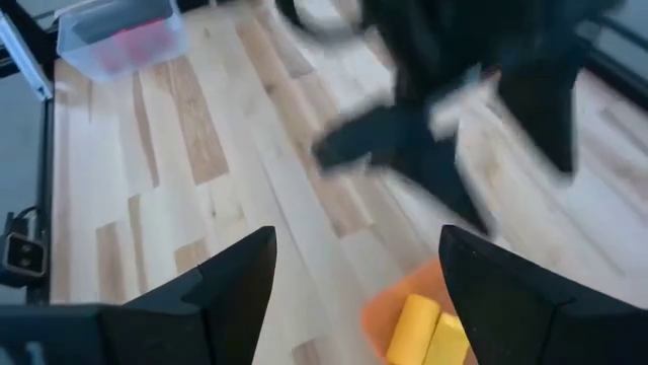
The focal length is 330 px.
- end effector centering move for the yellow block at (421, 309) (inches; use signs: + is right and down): +2.7, +5.7
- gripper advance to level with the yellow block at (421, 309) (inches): 5.1
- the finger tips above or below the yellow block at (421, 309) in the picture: above
